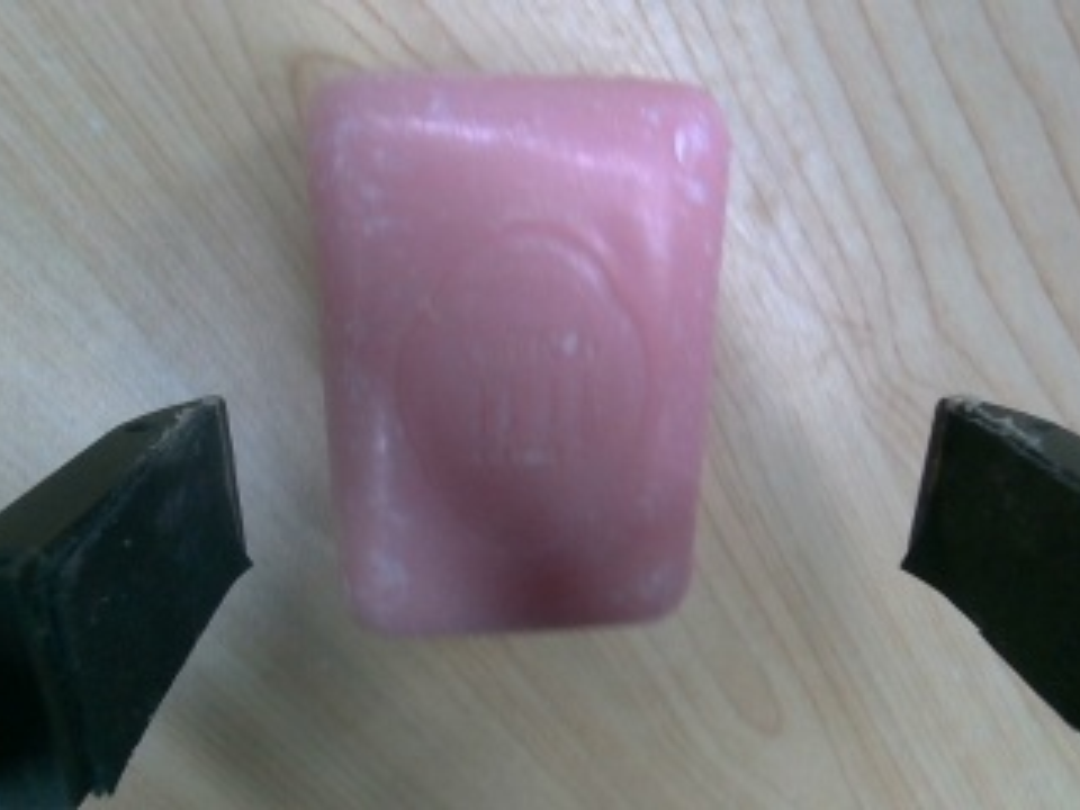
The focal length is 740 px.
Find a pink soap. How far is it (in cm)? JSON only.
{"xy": [518, 194], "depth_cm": 8.0}
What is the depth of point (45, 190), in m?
0.107
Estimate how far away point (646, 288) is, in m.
0.084
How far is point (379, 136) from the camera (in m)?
0.078
